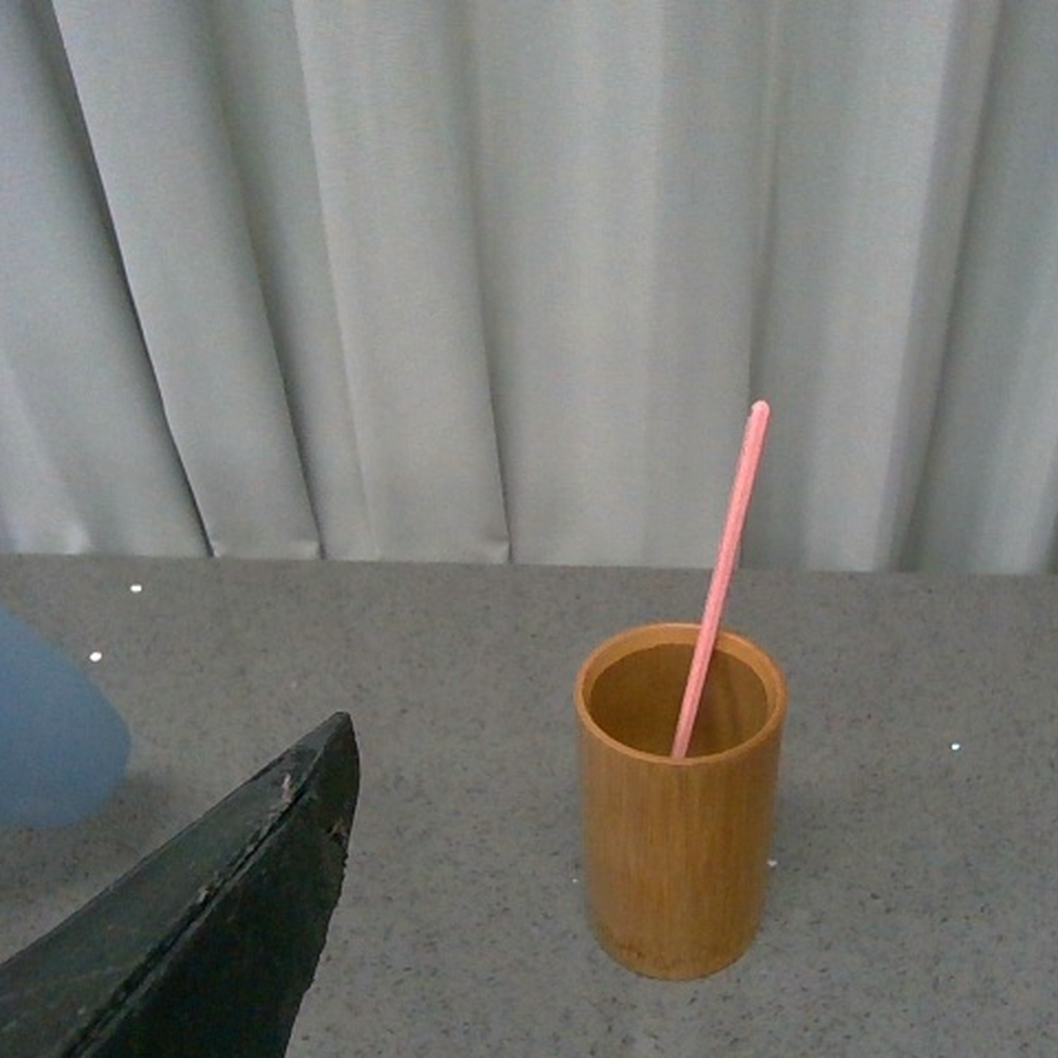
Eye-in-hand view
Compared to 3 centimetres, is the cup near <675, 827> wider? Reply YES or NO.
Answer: YES
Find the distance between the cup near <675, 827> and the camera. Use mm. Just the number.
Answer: 323
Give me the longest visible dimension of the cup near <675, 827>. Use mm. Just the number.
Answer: 148
